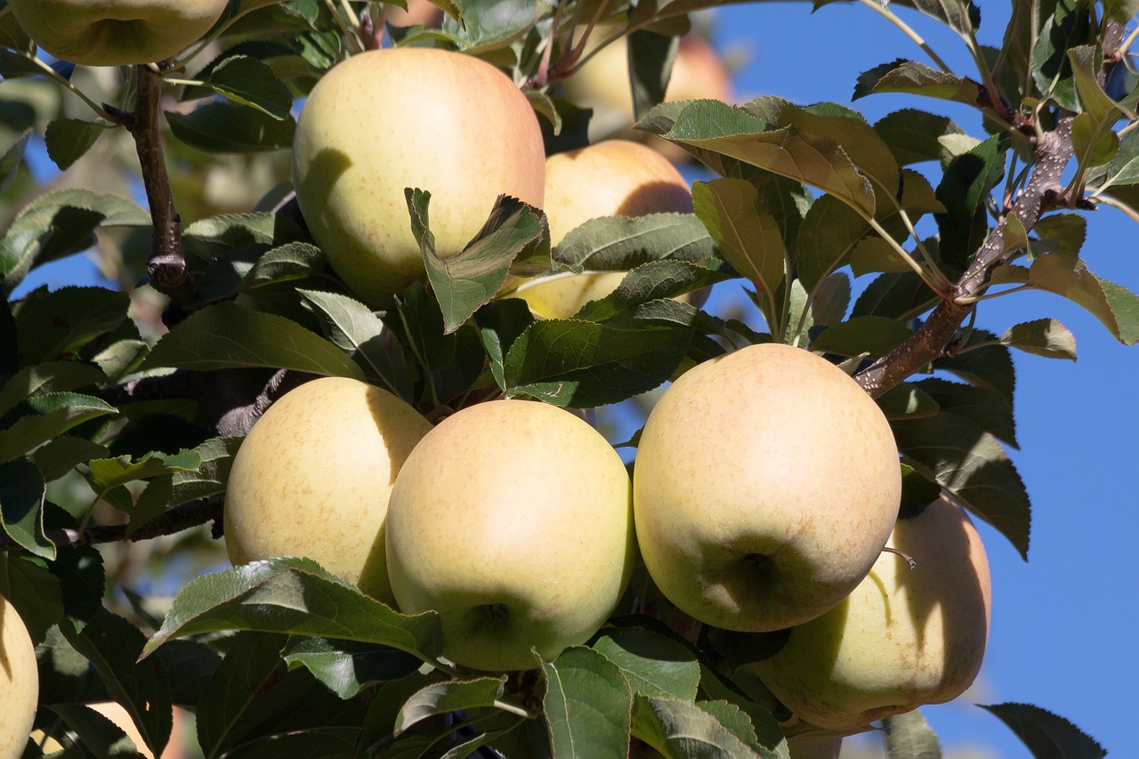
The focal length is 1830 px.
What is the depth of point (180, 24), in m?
0.55
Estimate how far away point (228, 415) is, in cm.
65.2
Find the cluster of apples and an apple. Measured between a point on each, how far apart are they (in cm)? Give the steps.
Cluster of apples: pixel (550, 482), depth ≈ 51.4 cm
Apple: pixel (763, 488), depth ≈ 50.3 cm
Gap across the image ≈ 5.9 cm
Depth gap = 51.4 − 50.3 = 1.1 cm
Distance = √(gap across the image² + depth gap²) = √(5.9² + 1.1²) = 6.0 cm
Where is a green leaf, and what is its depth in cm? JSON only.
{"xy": [293, 609], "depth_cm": 50.0}
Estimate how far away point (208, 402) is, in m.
0.66
